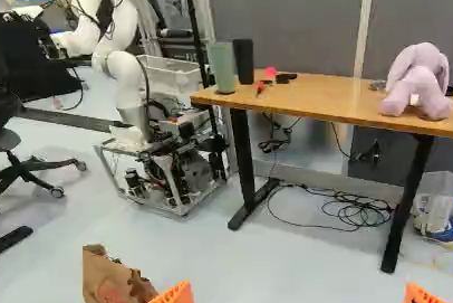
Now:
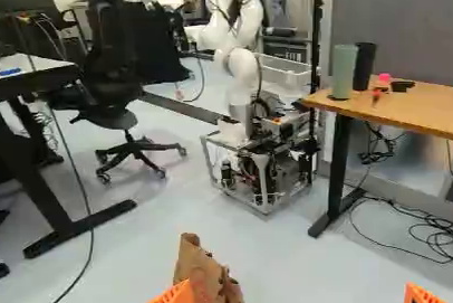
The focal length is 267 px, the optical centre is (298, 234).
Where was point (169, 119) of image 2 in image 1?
[59, 133]
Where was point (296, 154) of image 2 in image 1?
[205, 154]
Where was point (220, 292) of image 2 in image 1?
[131, 293]
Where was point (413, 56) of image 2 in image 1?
[292, 50]
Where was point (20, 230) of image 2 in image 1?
out of view
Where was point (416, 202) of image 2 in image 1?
[325, 183]
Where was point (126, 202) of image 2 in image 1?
[20, 230]
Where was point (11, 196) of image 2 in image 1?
out of view
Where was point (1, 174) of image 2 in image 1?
out of view
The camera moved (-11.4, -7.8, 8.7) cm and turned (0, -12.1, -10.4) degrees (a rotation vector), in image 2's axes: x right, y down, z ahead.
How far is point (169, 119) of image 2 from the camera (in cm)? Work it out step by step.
In image 1: (59, 133)
Lens distortion: too large to triangulate
Estimated depth ≈ 296.3 cm
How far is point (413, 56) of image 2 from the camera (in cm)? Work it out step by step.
In image 1: (292, 50)
Lens distortion: small
With the camera's turn undone = (292, 50) rotated by (0, 12.1, 10.4) degrees = (383, 51)
Parallax in x = 383 - 413 = -30 px
Pixels from centre = 383 - 298 = 85 px
Depth = (focal length × move right - pixels from centre × move ahead) / parallax = (267 × (-11.4) - 85 × 8.7) / (-30) = (-3043.8 - 739.5) / (-30) = -3783.3 / (-30) = 126.1 cm
